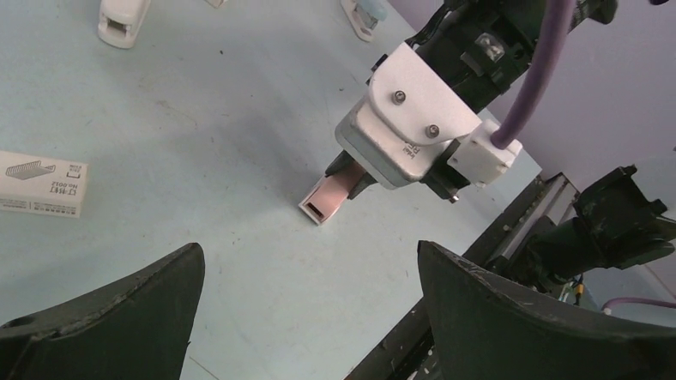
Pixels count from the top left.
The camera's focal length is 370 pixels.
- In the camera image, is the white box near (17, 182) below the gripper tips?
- no
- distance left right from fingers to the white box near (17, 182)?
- left 16.9 cm
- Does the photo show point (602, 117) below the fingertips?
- no
